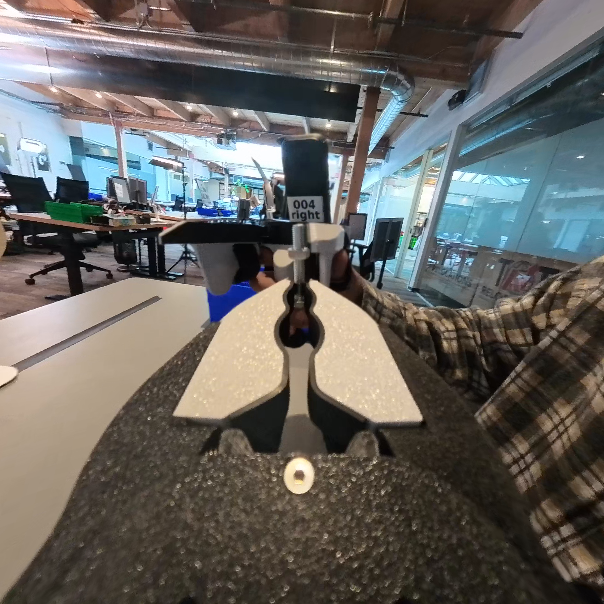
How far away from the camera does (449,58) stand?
3.098 meters

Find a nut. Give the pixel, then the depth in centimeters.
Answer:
(298,251), 12.7 centimeters

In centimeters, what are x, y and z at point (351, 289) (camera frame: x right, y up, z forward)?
(4.8, 1.2, 24.6)

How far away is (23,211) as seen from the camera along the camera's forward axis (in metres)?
2.374

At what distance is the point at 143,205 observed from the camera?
11.171ft

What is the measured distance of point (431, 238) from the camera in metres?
4.009

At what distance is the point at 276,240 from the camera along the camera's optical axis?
237 millimetres

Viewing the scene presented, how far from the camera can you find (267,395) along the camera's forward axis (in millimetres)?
69

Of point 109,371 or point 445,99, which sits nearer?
point 109,371

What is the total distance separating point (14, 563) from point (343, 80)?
14.098ft

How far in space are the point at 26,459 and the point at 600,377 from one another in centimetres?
56.8

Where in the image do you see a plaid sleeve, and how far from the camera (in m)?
(490, 359), 0.356 m

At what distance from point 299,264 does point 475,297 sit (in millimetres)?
3655

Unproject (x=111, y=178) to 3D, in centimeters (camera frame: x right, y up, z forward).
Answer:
(-220.2, 143.1, 293.0)

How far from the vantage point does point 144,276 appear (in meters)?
3.207

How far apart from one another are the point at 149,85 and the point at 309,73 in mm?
2603

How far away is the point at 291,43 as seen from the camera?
3016 mm

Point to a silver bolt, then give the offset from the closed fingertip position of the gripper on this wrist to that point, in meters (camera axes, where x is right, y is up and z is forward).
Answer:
[298,271], offset (-0.001, 0.006, -0.015)

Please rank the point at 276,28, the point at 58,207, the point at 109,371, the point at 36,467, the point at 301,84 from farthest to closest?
the point at 301,84, the point at 276,28, the point at 58,207, the point at 109,371, the point at 36,467

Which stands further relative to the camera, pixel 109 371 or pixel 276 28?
pixel 276 28

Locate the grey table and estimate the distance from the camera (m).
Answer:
(81, 343), 0.441 m
